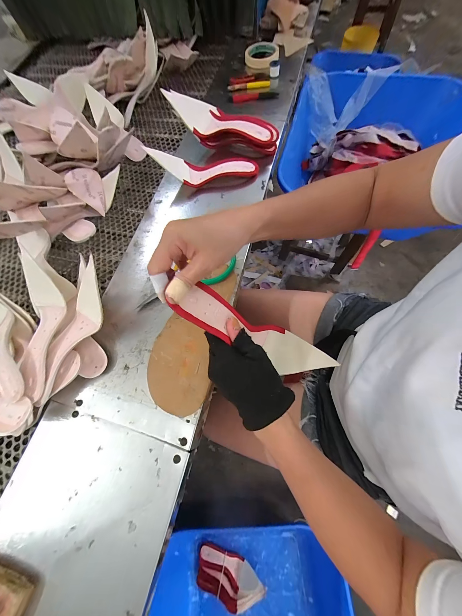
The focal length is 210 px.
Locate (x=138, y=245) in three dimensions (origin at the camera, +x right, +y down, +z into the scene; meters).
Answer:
(-0.183, -0.123, 0.414)

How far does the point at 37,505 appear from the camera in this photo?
0.280 metres

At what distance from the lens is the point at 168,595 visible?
711 millimetres

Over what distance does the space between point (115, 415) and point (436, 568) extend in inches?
14.73

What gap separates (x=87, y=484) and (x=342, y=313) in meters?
0.512

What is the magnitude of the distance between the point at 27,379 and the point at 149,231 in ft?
1.036

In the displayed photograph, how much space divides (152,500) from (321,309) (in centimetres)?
43.7

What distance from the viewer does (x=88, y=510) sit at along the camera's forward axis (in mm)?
275

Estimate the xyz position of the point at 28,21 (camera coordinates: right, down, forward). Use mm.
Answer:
(-699, -986, 716)

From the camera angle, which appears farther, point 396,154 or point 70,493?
point 396,154

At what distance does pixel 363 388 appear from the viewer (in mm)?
274

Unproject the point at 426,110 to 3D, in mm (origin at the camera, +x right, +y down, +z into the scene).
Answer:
(641, -650, 704)

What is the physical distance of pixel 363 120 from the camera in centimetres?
72.9

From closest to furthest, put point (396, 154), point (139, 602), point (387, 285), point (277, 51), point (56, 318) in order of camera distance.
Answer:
point (139, 602), point (56, 318), point (277, 51), point (396, 154), point (387, 285)

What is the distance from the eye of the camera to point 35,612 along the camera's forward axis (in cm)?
24.0

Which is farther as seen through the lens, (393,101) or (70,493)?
(393,101)

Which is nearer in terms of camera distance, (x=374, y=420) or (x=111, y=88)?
(x=374, y=420)

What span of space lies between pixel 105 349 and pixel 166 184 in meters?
0.372

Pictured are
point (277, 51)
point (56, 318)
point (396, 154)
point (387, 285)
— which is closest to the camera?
point (56, 318)

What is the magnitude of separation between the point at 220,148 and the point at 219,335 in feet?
1.566

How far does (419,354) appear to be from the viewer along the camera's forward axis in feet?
0.622

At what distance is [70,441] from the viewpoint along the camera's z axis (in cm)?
30.8

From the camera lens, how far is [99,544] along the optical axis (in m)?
0.260
